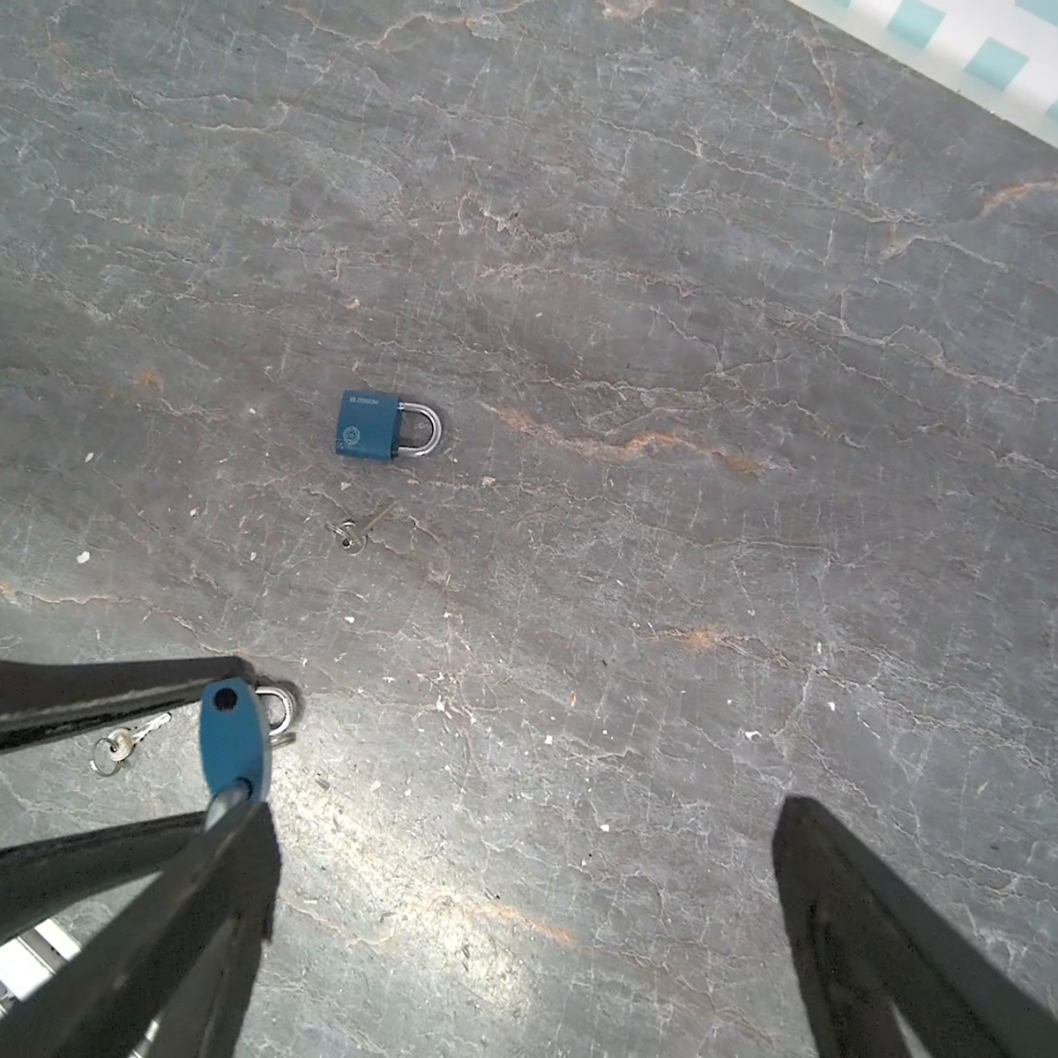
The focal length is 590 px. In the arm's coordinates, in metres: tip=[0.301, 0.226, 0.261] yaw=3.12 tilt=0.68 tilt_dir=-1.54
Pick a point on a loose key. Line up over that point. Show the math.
Loose key: pixel (356, 534)
Going straight down, the gripper lands at: (536, 698)
Gap right in the picture: about -0.109 m
Gap up in the picture: about 0.090 m
Picture right, in the arm's axes = (cos(yaw), sin(yaw)) = (cos(3.12), sin(3.12)) = (-1.000, 0.022)
Picture up, in the arm's axes = (-sin(yaw), cos(yaw)) = (-0.022, -1.000)
Move = gap right * picture right + gap up * picture up = -0.109 * (-1.000, 0.022) + 0.090 * (-0.022, -1.000) = (0.107, -0.092) m
New position = tip + move = (0.301, 0.226) + (0.107, -0.092) = (0.408, 0.134) m
Distance to move = sqrt(0.107^2 + (-0.092)^2) = 0.141 m
Lined up already (within 0.02 m)? 0.141 >= 0.02, so no
